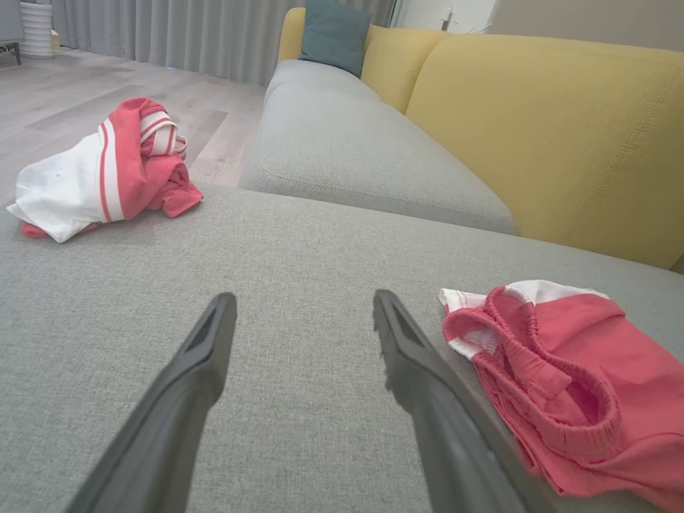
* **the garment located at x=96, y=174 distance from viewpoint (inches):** 10.8
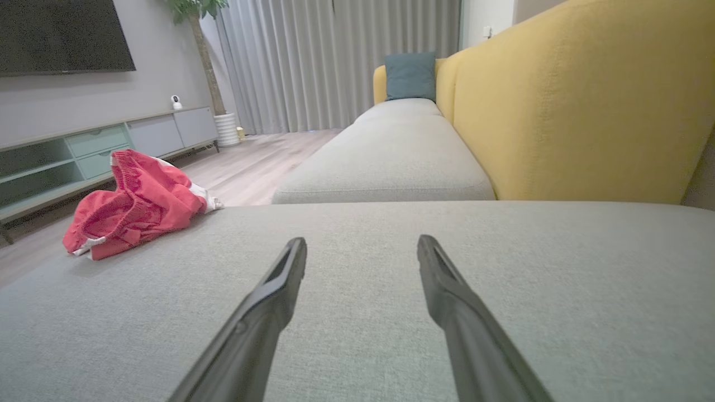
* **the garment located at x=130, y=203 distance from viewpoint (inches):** 16.1
